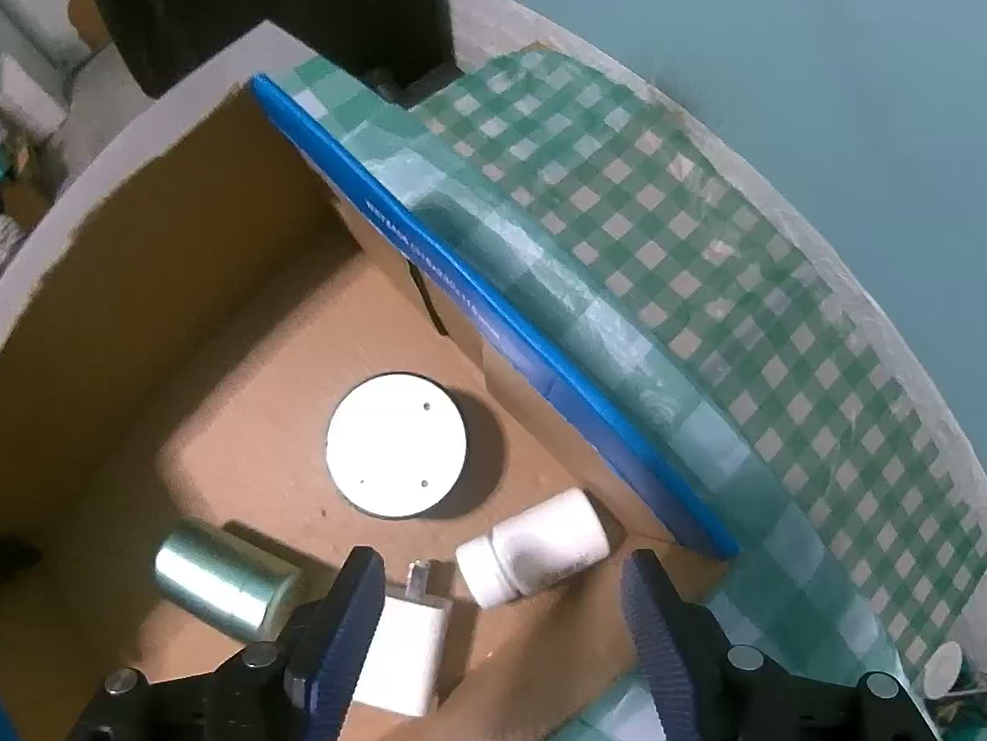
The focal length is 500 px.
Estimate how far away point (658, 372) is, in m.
0.226
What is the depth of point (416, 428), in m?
0.196
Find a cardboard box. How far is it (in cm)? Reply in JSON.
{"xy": [169, 343], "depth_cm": 20.7}
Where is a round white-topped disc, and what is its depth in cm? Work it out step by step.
Pixel: (398, 438)
Edges: (396, 373), (396, 518)
Size in pixels = 518 - 373 = 145 px
Physical size: about 5.8 cm
Distance = focal length * physical size / size in pixels = 500 * 5.8 / 145 = 20.0 cm
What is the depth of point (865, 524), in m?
0.549
